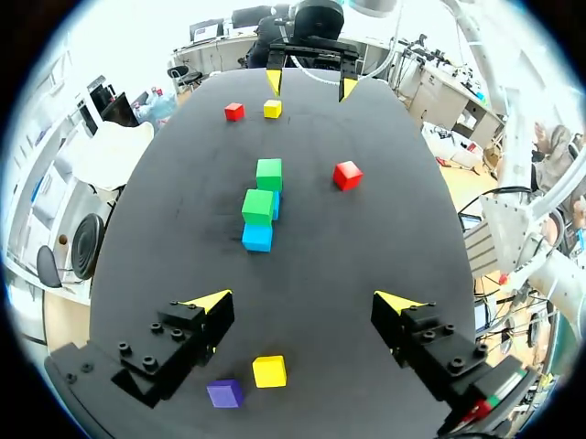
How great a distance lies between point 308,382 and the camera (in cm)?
16.7

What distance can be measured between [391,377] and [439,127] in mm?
2181

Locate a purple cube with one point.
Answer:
(223,393)

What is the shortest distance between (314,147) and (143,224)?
1.090 ft

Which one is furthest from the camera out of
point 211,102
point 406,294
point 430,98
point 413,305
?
point 430,98

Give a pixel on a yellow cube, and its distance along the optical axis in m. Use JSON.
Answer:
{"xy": [268, 370], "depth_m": 0.151}

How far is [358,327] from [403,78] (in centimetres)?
261.2

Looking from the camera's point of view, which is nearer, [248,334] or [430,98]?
[248,334]

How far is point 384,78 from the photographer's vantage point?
75.56 inches

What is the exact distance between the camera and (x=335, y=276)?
230 mm

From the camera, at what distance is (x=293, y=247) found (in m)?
0.24

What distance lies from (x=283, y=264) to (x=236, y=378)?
15.9 cm

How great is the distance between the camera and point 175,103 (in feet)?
4.39

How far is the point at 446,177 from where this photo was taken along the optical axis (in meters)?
1.40

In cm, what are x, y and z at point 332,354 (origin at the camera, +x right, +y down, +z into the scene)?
(3.6, 15.2, 18.5)

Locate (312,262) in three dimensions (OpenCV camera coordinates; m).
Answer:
(0.013, 0.049, 0.237)

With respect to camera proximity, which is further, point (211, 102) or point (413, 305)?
point (211, 102)

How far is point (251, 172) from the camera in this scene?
0.974 ft

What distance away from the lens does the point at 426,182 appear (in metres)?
0.32
